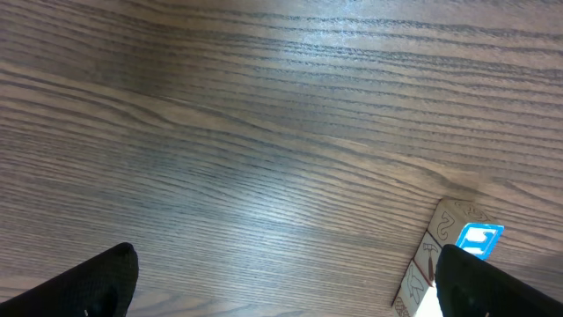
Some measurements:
The gap from the gripper tips to the lettered block at pixel <462, 225> is around 6.2 inches.
